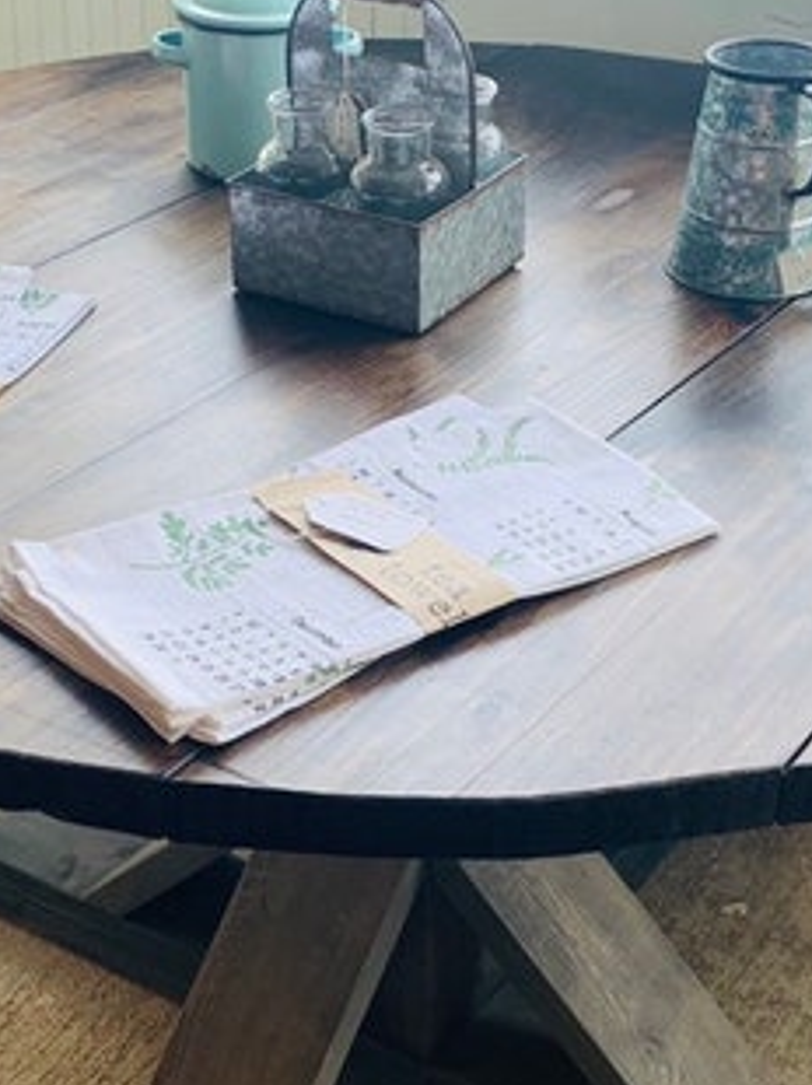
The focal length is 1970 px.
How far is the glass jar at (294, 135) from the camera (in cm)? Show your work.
Endpoints: (301, 92), (301, 192)
True size ~ 7.2 cm
Apparent size = 192 - 92 = 100 px
Distance = focal length * true size / apparent size = 1970 * 7.2 / 100 = 141.8 cm
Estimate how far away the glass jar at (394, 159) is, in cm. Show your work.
Endpoints: (400, 107), (400, 213)
True size ~ 7.5 cm
Apparent size = 213 - 107 = 106 px
Distance = focal length * true size / apparent size = 1970 * 7.5 / 106 = 139.4 cm
